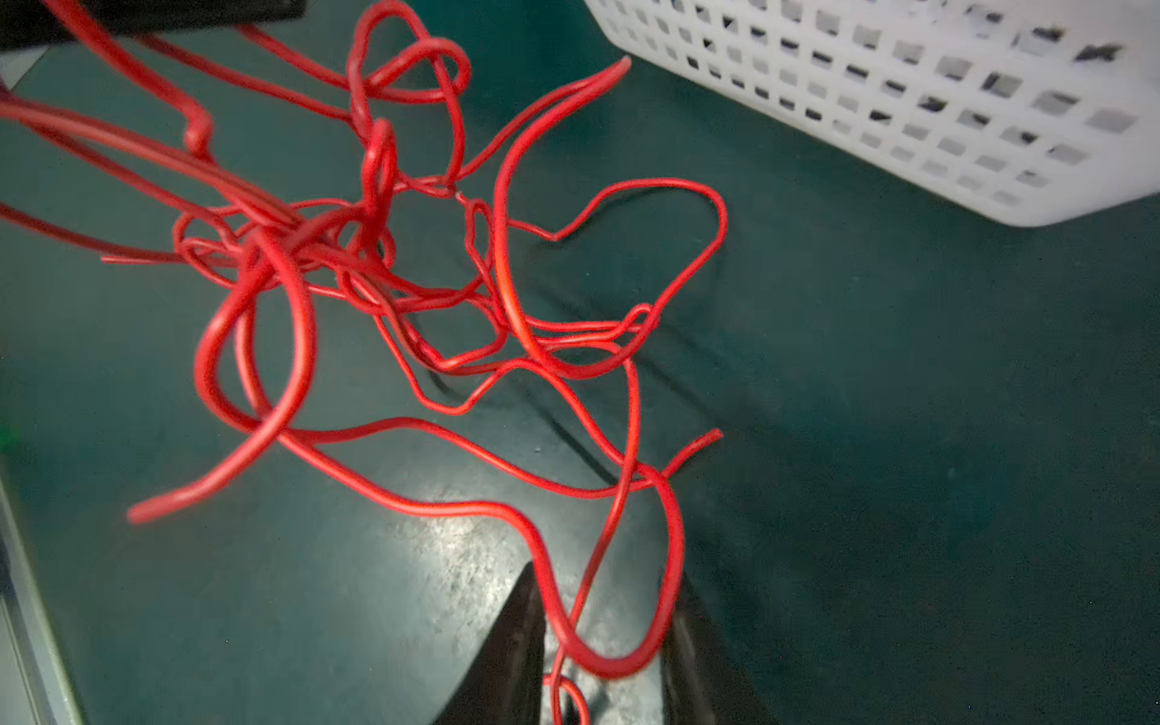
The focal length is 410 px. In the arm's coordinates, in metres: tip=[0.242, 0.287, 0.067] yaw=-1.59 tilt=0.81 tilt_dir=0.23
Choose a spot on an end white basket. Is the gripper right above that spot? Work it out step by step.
End white basket: pixel (1000, 99)
Spot straight below the gripper: (632, 550)
Offset right in the image ≈ 0.099 m
Offset up in the image ≈ 0.100 m
Image right, in the arm's axes = (cos(yaw), sin(yaw)) = (cos(-1.59), sin(-1.59)) = (-0.019, -1.000)
Image up, in the arm's axes = (-sin(yaw), cos(yaw)) = (1.000, -0.019)
Move = offset right × image right + offset up × image up = 0.099 × (-0.019, -1.000) + 0.100 × (1.000, -0.019) = (0.098, -0.101) m
Target = tip + move = (0.242, 0.287) + (0.098, -0.101) = (0.340, 0.186) m
Distance to move = √(0.098² + (-0.101)²) = 0.141 m
Lined up (within 0.02 m)? 0.141 ≥ 0.02, so no
